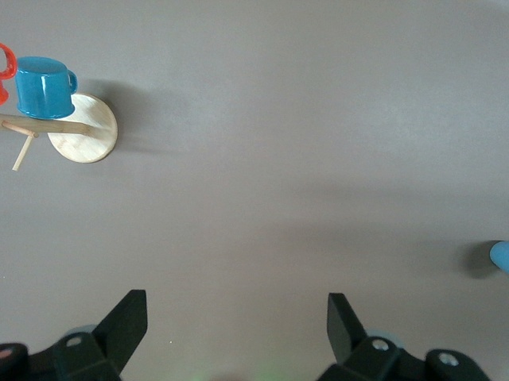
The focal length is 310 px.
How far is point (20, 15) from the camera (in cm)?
56.0
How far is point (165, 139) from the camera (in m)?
0.600
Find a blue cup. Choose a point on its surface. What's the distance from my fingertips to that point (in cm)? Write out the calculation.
Where the fingertips would meet: pixel (237, 310), depth ≈ 16.4 cm
Blue cup: pixel (46, 83), depth ≈ 43.2 cm
Ahead = object depth − fingertip depth = 43.2 − 16.4 = 26.8 cm
Right of the fingertips ≈ -28.7 cm
Down from the fingertips ≈ -21.8 cm
Total distance = √(ahead² + right² + down²) = √(26.8² + (-28.7)² + (-21.8)²) = 44.9 cm
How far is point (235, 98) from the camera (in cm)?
58.9
